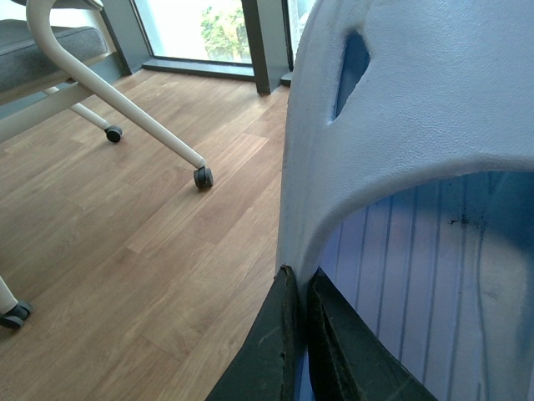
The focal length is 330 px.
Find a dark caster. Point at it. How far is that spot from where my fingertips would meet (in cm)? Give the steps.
Where the fingertips would meet: pixel (295, 275), depth ~ 10.2 cm
Dark caster: pixel (204, 176), depth ~ 91.7 cm
Ahead = object depth - fingertip depth = 91.7 - 10.2 = 81.5 cm
Right of the fingertips ~ -18.1 cm
Down from the fingertips ~ -9.9 cm
Straight-line distance = sqrt(ahead**2 + right**2 + down**2) = sqrt(81.5**2 + (-18.1)**2 + (-9.9)**2) = 84.1 cm
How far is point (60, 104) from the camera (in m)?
0.63
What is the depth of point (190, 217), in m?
0.86
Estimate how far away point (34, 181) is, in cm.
112.7
